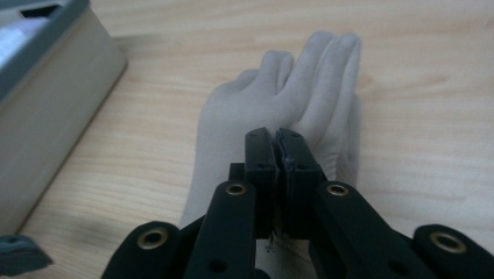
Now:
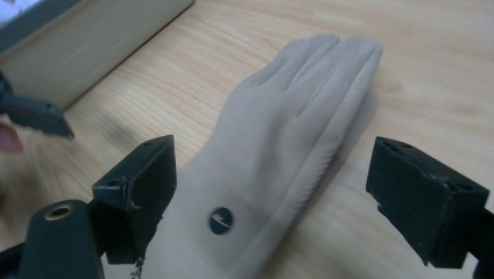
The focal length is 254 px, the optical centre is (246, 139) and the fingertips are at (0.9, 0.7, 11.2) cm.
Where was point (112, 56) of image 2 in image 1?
[56, 151]
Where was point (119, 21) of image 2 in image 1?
[53, 111]
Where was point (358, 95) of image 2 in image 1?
[351, 88]
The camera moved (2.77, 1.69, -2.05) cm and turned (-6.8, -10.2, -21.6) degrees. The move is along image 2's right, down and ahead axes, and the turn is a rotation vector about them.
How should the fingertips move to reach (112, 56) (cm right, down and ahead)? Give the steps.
In image 1: (56, 151)
Lens distortion: small
With the camera's turn undone = (56, 151) rotated by (6.8, 10.2, 21.6) degrees = (129, 65)
Shift in x = 129 - 112 = 17 px
Pixels from centre = 129 - 246 = -117 px
Depth = (focal length * move right - pixels from centre * move ahead) / shift = (254 * 2.77 - (-117) * (-2.05)) / 17 = (703.58 - 239.85) / 17 = 463.73 / 17 = 27.3 cm
Right of the camera = (x - centre x) * depth / focal length = (112 - 246) * 27.3 / 254 = -14.4 cm
Down from the camera = (y - centre y) * depth / focal length = (56 - 139) * 27.3 / 254 = -8.9 cm
From the fingertips = (right, down, depth) - fingertips = (-14.4, -8.9, 27.3) - (0.9, 0.7, 11.2) = (-15.3, -9.6, 16.1) cm
Between the fingers? no
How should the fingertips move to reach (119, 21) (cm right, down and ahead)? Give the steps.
In image 1: (53, 111)
Lens distortion: small
With the camera's turn undone = (53, 111) rotated by (6.8, 10.2, 21.6) degrees = (137, 28)
Shift in x = 137 - 119 = 18 px
Pixels from centre = 137 - 246 = -109 px
Depth = (focal length * move right - pixels from centre * move ahead) / shift = (254 * 2.77 - (-109) * (-2.05)) / 18 = (703.58 - 223.45) / 18 = 480.13 / 18 = 26.7 cm
Right of the camera: about -13.5 cm
Down from the camera: about -12.5 cm
From the fingertips = (right, down, depth) - fingertips = (-13.5, -12.5, 26.7) - (0.9, 0.7, 11.2) = (-14.4, -13.2, 15.5) cm
Between the fingers? no
